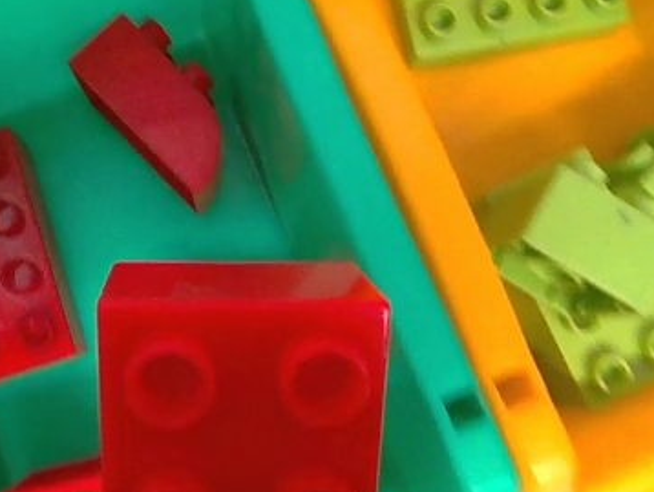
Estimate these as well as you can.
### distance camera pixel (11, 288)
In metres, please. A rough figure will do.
Roughly 0.18 metres.

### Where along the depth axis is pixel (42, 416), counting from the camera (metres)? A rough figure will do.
It's 0.19 metres away.

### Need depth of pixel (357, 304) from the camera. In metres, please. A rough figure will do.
0.08 metres.

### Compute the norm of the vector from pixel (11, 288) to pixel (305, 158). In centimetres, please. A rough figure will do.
It comes to 9 centimetres.

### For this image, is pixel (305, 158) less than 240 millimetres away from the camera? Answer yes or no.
Yes.

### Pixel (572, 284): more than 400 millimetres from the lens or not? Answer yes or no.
No.

